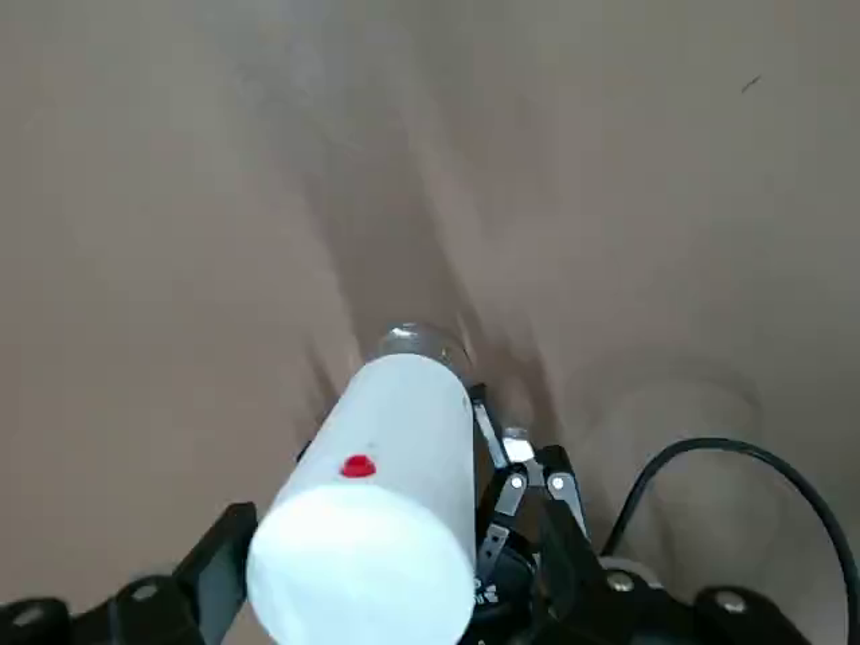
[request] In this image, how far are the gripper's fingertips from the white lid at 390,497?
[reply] approximately 3.7 cm
